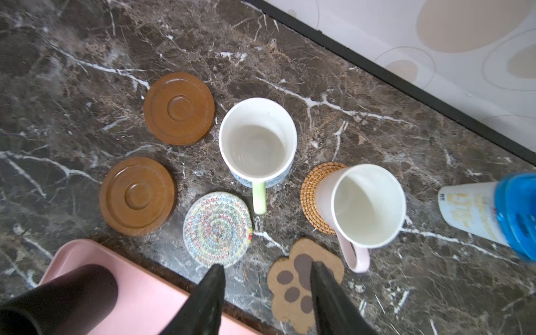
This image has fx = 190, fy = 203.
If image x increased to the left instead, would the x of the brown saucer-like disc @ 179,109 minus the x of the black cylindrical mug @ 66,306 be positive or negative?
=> negative
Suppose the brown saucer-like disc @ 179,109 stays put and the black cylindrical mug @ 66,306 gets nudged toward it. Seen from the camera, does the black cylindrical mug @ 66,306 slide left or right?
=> right
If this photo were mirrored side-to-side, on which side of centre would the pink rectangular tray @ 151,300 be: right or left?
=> right
